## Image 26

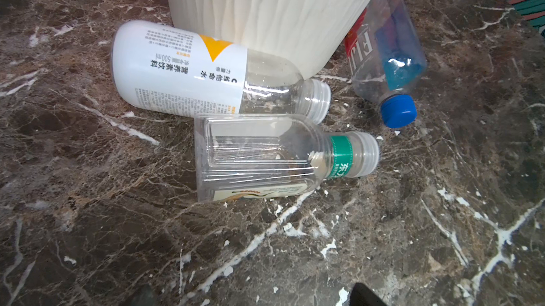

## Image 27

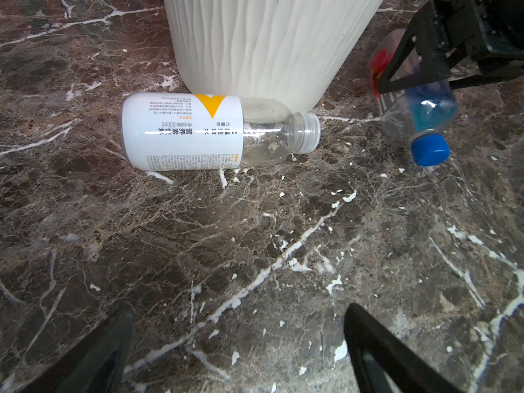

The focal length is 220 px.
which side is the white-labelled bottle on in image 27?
left
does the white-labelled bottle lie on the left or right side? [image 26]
left
